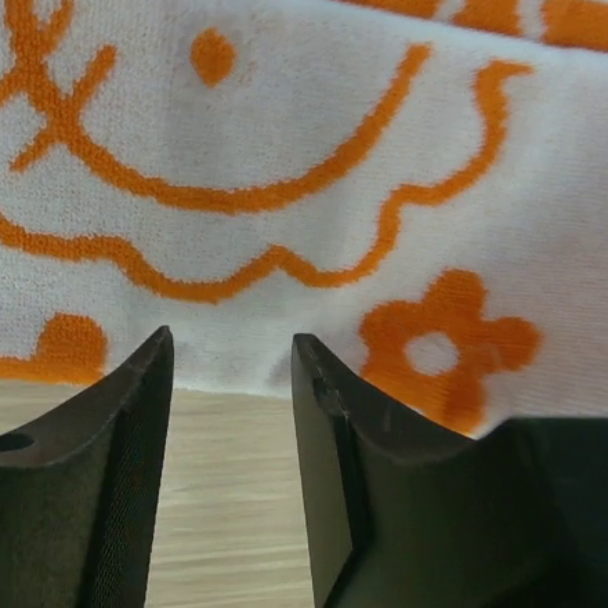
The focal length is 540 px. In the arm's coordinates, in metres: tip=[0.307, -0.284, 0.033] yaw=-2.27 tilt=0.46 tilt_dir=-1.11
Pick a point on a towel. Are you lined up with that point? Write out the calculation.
Towel: at (76, 148)
Spot straight below the gripper: (221, 302)
Gap right in the picture ≈ -0.037 m
Gap up in the picture ≈ 0.051 m
Picture right, in the arm's axes = (cos(yaw), sin(yaw)) = (cos(-2.27), sin(-2.27)) = (-0.644, -0.765)
Picture up, in the arm's axes = (-sin(yaw), cos(yaw)) = (0.765, -0.644)
Move = gap right × picture right + gap up × picture up = -0.037 × (-0.644, -0.765) + 0.051 × (0.765, -0.644) = (0.063, -0.005) m
New position = tip + move = (0.307, -0.284) + (0.063, -0.005) = (0.370, -0.289) m
Length of the move = √(0.063² + (-0.005)²) = 0.063 m
Lined up (within 0.02 m)? 0.063 ≥ 0.02, so no
